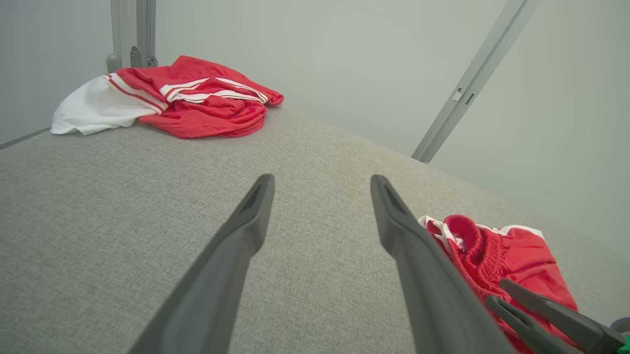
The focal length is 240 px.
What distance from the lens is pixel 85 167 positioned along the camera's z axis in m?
0.223

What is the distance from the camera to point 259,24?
707mm

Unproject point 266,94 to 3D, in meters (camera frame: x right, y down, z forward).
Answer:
(-0.088, -0.135, 0.434)

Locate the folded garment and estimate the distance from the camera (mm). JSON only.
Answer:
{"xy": [512, 256], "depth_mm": 238}

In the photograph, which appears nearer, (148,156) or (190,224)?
(190,224)

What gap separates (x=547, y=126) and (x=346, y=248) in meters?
0.836

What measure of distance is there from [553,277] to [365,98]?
63.2cm

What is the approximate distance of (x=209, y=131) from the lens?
30.5cm

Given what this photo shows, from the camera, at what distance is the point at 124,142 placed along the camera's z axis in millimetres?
265

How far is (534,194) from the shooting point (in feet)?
2.653

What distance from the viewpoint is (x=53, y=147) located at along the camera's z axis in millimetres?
235

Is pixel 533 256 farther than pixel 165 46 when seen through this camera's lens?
No

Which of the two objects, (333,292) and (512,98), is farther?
(512,98)

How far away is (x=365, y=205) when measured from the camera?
0.976 feet

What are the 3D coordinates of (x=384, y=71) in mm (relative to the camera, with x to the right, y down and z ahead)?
(205, -291, 708)

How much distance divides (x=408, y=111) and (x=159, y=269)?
75.3 centimetres

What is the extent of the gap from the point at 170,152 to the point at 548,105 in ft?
3.103

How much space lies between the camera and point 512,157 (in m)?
0.764
